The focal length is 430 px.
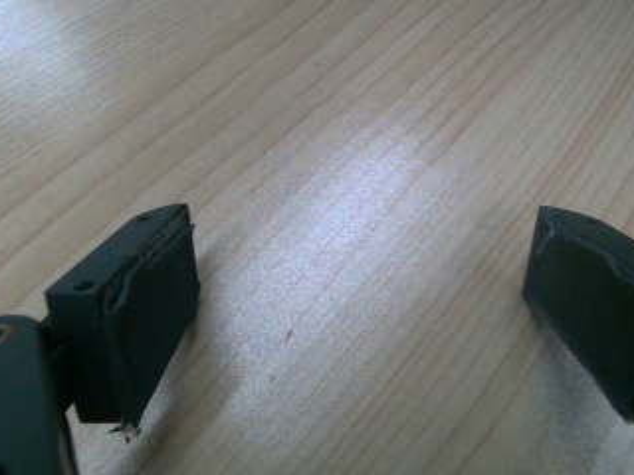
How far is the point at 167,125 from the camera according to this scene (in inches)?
4.96

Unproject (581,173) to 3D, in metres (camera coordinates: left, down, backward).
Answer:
(-0.074, -0.018, -0.116)

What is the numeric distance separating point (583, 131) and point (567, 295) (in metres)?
0.068

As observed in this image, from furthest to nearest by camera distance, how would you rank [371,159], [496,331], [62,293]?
[371,159]
[496,331]
[62,293]

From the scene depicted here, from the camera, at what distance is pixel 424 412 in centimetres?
9.2

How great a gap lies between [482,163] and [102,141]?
0.108m

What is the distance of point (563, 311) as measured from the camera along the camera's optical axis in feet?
0.264

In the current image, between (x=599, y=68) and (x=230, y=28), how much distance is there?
4.70 inches

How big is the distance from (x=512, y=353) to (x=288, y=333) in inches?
2.05

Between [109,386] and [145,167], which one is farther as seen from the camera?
[145,167]

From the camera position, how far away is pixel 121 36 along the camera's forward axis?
5.56 inches

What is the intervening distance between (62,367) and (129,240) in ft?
0.075

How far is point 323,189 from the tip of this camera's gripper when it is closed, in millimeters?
20

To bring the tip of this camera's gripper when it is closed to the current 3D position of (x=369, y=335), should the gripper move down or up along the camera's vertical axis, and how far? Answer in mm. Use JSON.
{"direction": "down", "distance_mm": 21}

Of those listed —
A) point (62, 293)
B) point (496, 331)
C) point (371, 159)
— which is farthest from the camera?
point (371, 159)

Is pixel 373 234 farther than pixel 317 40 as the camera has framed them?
No

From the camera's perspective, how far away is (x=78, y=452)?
9.0cm

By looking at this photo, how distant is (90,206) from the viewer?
115mm

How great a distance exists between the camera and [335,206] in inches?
4.48

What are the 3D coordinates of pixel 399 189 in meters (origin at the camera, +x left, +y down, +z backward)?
(-0.022, -0.013, -0.116)

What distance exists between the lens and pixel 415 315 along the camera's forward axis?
0.101 metres

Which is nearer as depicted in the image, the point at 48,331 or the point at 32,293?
the point at 48,331

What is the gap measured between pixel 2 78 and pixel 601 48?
18.9 cm

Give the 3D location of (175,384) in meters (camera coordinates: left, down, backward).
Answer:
(0.031, 0.033, -0.096)

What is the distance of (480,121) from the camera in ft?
0.409

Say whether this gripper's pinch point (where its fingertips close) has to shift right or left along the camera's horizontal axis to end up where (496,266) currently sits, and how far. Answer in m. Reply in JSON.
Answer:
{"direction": "right", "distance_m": 0.030}

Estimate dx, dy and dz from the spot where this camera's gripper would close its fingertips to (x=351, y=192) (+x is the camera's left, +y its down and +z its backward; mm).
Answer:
(5, -14, -4)
